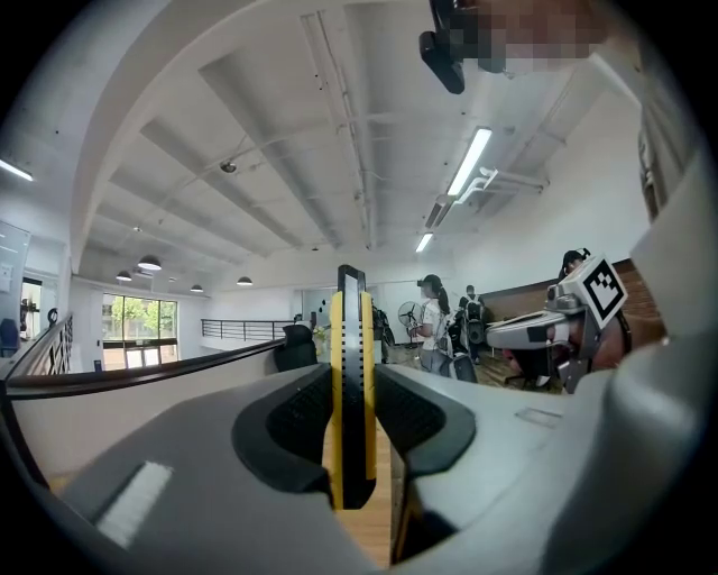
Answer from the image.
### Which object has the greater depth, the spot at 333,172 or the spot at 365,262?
The spot at 365,262.

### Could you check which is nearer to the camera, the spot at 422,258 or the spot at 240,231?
The spot at 240,231.

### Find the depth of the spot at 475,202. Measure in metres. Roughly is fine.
2.4 metres.

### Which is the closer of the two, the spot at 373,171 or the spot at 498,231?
The spot at 373,171.

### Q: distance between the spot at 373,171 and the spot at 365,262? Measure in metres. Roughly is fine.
3.7 metres.

